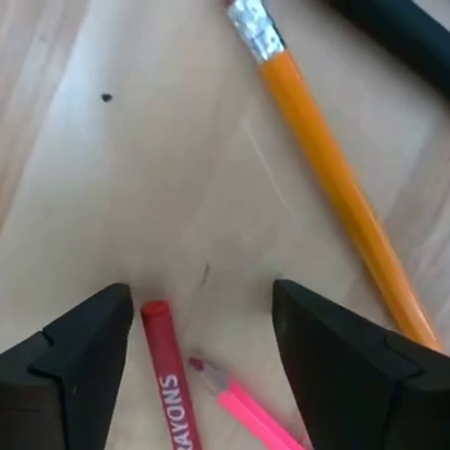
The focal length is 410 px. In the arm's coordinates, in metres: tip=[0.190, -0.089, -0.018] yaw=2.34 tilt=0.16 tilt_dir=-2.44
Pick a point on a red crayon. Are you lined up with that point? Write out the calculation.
Red crayon: at (168, 383)
Where the gripper would land: (202, 299)
Error right in the picture ≈ -0.010 m
Error up in the picture ≈ -0.020 m
Picture right, in the arm's axes = (cos(yaw), sin(yaw)) = (cos(2.34), sin(2.34)) = (-0.696, 0.718)
Picture up, in the arm's axes = (-sin(yaw), cos(yaw)) = (-0.718, -0.696)
Move = error right × picture right + error up × picture up = -0.010 × (-0.696, 0.718) + (-0.020) × (-0.718, -0.696) = (0.021, 0.007) m
Goal = tip + move = (0.190, -0.089) + (0.021, 0.007) = (0.211, -0.082) m
Length of the move = √(0.021² + 0.007²) = 0.022 m
Lined up (within 0.02 m)? 0.022 ≥ 0.02, so no
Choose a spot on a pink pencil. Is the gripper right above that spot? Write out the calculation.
Pink pencil: at (248, 410)
Where the gripper would land: (202, 299)
Error right in the picture ≈ 0.013 m
Error up in the picture ≈ -0.030 m
Picture right, in the arm's axes = (cos(yaw), sin(yaw)) = (cos(2.34), sin(2.34)) = (-0.696, 0.718)
Picture up, in the arm's axes = (-sin(yaw), cos(yaw)) = (-0.718, -0.696)
Move = error right × picture right + error up × picture up = 0.013 × (-0.696, 0.718) + (-0.030) × (-0.718, -0.696) = (0.012, 0.030) m
Goal = tip + move = (0.190, -0.089) + (0.012, 0.030) = (0.202, -0.059) m
Length of the move = √(0.012² + 0.030²) = 0.032 m
Lined up (within 0.02 m)? 0.032 ≥ 0.02, so no
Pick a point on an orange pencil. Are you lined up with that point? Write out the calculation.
Orange pencil: at (331, 169)
Where the gripper would land: (202, 299)
Error right in the picture ≈ 0.029 m
Error up in the picture ≈ 0.036 m
Picture right, in the arm's axes = (cos(yaw), sin(yaw)) = (cos(2.34), sin(2.34)) = (-0.696, 0.718)
Picture up, in the arm's axes = (-sin(yaw), cos(yaw)) = (-0.718, -0.696)
Move = error right × picture right + error up × picture up = 0.029 × (-0.696, 0.718) + 0.036 × (-0.718, -0.696) = (-0.046, -0.004) m
Goal = tip + move = (0.190, -0.089) + (-0.046, -0.004) = (0.144, -0.093) m
Length of the move = √((-0.046)² + (-0.004)²) = 0.046 m
Lined up (within 0.02 m)? 0.046 ≥ 0.02, so no
